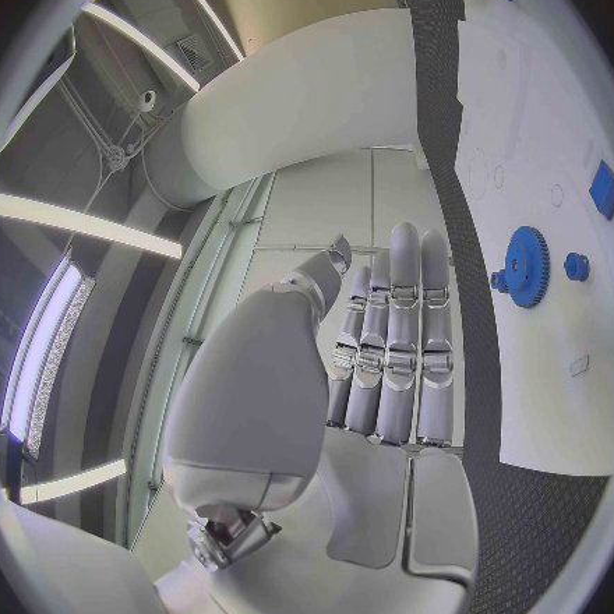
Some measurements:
[request] Which object has the greater depth, pixel x=469, y=367 or pixel x=198, y=163?
[reply] pixel x=198, y=163
[request] Which object has the greater depth, pixel x=186, y=272 or pixel x=384, y=170?
[reply] pixel x=186, y=272
[request] Which object has the greater depth, pixel x=362, y=119 or pixel x=370, y=151?
[reply] pixel x=370, y=151
